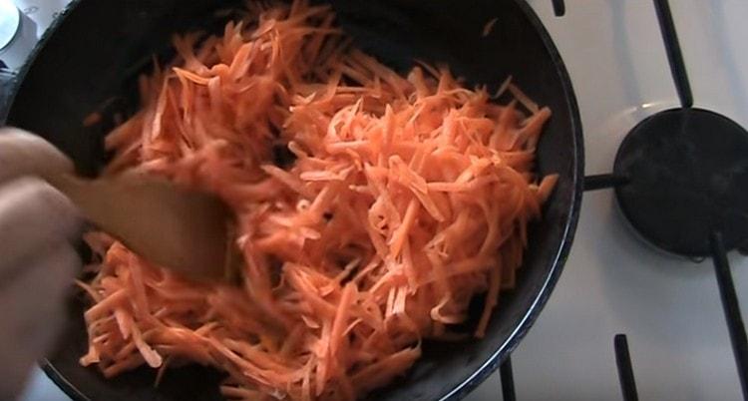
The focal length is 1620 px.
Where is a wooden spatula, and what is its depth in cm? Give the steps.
Pixel: (159, 222)
Opposite edges: (45, 177), (240, 258)
Apparent span = √((240 - 45)² + (258 - 177)²) = 211 px
Actual span ≈ 10.5 cm
Depth = focal length · actual span / apparent span = 1620 · 10.5 / 211 = 80.6 cm
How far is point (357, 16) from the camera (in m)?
0.956
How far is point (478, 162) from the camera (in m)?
0.854
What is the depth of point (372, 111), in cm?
91.2
